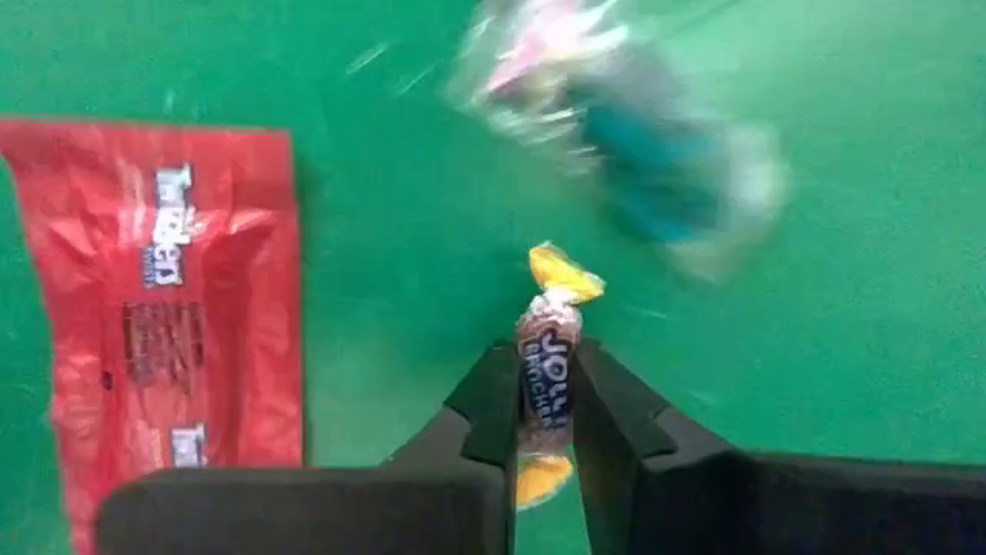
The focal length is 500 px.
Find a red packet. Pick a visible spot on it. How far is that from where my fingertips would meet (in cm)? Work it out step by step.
Where the fingertips would meet: pixel (542, 369), depth ≈ 11.0 cm
Red packet: pixel (159, 216), depth ≈ 10.7 cm
Ahead = object depth - fingertip depth = 10.7 - 11.0 = -0.3 cm
Right of the fingertips ≈ -8.3 cm
Down from the fingertips ≈ -3.3 cm
Straight-line distance = sqrt(ahead^2 + right^2 + down^2) = sqrt((-0.3)^2 + (-8.3)^2 + (-3.3)^2) = 8.9 cm
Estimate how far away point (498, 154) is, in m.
0.114
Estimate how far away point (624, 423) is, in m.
0.069
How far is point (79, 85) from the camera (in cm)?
10.3
